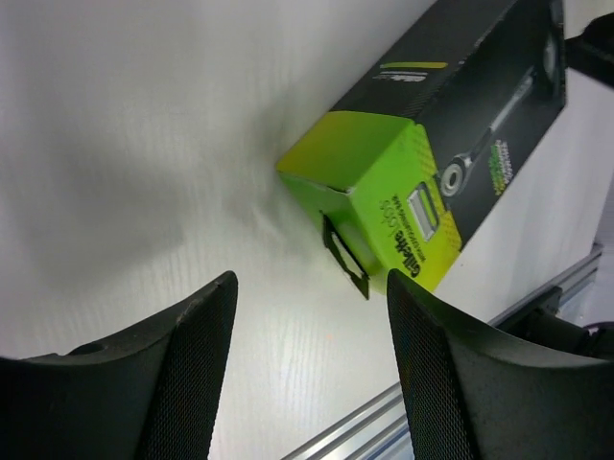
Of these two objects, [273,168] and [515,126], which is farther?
[515,126]

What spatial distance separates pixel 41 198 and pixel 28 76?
0.130 feet

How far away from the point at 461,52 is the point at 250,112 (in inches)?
3.99

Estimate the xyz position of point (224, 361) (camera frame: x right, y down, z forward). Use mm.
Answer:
(-30, 44, 128)

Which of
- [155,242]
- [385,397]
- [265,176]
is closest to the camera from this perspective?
[155,242]

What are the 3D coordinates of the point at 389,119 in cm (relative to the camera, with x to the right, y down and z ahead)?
(3.4, -5.0, 16.5)

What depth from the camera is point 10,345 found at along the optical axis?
13.5 centimetres

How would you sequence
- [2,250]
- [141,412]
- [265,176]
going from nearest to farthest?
[141,412]
[2,250]
[265,176]

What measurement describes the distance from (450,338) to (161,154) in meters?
0.125

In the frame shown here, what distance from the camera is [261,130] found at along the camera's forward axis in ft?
0.571

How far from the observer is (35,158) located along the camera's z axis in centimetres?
12.4

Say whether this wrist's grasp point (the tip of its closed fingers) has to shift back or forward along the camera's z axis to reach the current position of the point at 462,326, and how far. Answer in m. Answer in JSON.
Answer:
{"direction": "back", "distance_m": 0.061}

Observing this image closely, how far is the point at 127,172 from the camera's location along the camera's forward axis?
14.3 cm

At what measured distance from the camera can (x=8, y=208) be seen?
123 millimetres

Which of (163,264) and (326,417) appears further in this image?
(326,417)

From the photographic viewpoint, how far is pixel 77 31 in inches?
4.79

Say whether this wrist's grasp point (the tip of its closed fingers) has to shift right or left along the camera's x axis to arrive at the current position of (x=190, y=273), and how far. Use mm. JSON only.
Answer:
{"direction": "left", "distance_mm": 54}

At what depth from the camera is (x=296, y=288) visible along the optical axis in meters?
0.217

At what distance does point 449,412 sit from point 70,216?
13.7 centimetres

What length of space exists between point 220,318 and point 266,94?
10.4 centimetres

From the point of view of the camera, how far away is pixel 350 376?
0.276 m

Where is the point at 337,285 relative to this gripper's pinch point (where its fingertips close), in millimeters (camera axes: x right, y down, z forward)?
(17, 15, 88)

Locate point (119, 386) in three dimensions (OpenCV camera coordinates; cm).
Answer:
(-3.1, 2.5, 6.0)

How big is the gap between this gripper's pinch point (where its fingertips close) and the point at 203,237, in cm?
5.5

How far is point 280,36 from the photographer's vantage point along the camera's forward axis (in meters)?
0.167

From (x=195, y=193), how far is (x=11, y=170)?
0.207ft

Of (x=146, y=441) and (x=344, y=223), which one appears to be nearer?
(x=146, y=441)
